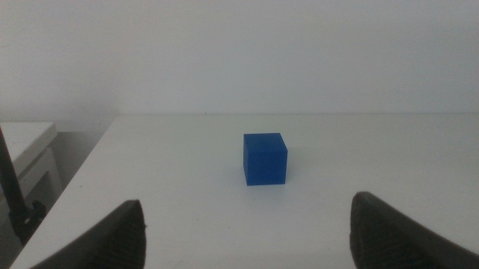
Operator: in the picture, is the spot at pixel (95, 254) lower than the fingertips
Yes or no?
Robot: Yes.
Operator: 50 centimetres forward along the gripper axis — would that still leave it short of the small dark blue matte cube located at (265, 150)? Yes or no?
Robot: No.
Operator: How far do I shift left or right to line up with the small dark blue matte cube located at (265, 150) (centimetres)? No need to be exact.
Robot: right: 3
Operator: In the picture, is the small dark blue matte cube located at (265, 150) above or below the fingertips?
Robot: Above.
